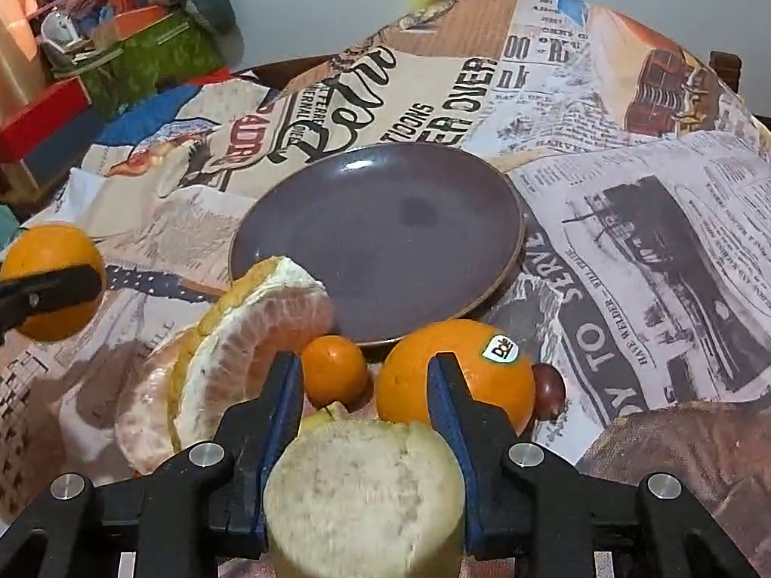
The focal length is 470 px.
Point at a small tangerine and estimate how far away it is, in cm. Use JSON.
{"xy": [333, 369], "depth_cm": 21.2}
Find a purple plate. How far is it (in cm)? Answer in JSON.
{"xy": [374, 237], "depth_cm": 31.8}
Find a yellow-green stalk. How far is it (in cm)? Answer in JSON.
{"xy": [367, 509], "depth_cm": 6.5}
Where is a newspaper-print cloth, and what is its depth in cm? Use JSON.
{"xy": [676, 245], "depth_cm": 25.7}
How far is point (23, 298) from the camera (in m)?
0.157
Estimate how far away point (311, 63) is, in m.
1.009
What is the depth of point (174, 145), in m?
0.508
